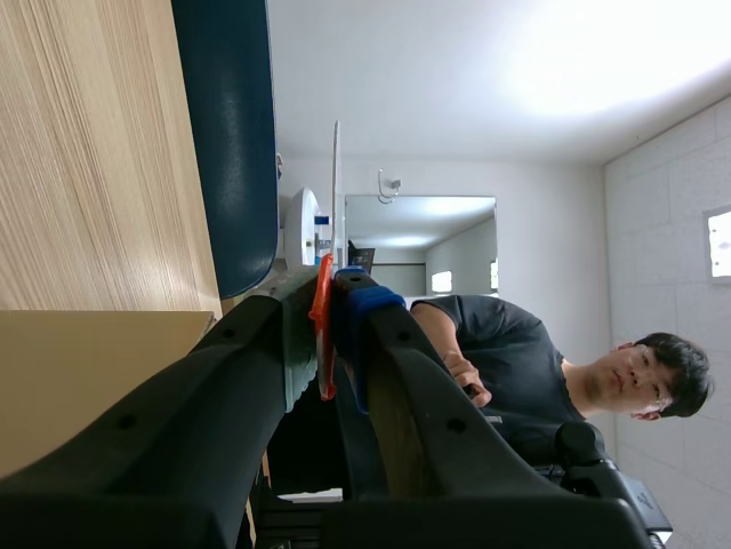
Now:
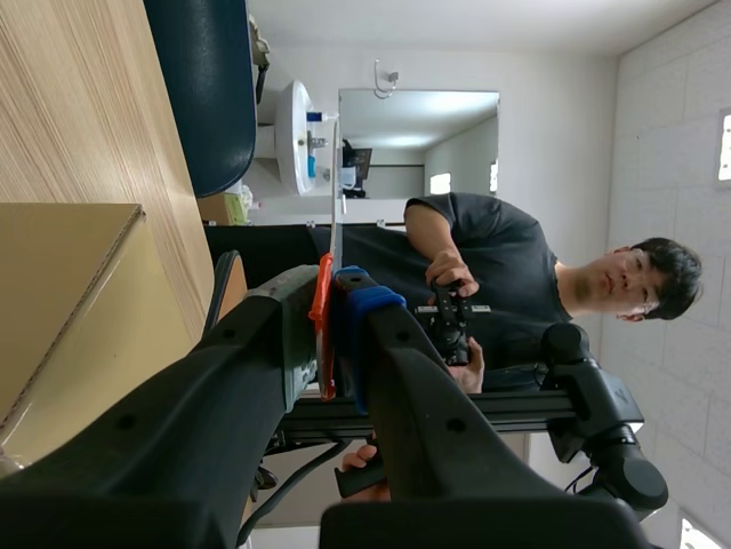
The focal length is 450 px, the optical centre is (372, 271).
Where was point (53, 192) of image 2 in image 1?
[112, 298]
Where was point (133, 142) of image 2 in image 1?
[175, 251]
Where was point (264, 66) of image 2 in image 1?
[278, 176]
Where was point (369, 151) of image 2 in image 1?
[372, 251]
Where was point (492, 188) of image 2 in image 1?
[493, 285]
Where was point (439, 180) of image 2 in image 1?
[440, 277]
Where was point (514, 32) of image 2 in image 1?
[506, 145]
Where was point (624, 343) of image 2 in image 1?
[640, 444]
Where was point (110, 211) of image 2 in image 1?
[189, 319]
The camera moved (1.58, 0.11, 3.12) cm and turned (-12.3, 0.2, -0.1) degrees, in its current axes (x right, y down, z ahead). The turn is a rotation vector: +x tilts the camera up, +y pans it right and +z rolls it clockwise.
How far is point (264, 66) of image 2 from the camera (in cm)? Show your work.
In image 1: (278, 176)
Lens distortion: small
Corrected for the turn = (278, 176) rotated by (12.3, -0.2, 0.1) degrees = (270, 68)
Disparity in x = 270 − 264 = 6 px, too small to triangulate
Depth by eye ≈ 228.6 cm
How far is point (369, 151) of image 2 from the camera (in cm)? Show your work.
In image 1: (372, 251)
Lens distortion: small
Corrected for the turn = (372, 251) rotated by (12.3, -0.2, 0.1) degrees = (371, 152)
Disparity in x = 371 − 369 = 2 px, too small to triangulate
Depth by eye ≈ 316.8 cm
